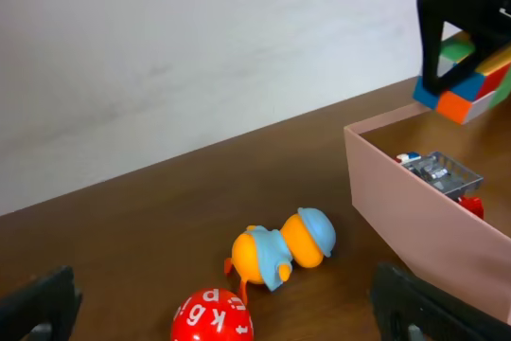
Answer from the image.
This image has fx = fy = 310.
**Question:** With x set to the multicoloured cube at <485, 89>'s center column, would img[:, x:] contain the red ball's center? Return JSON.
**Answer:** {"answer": "no"}

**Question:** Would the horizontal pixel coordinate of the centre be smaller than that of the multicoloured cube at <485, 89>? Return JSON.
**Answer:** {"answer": "yes"}

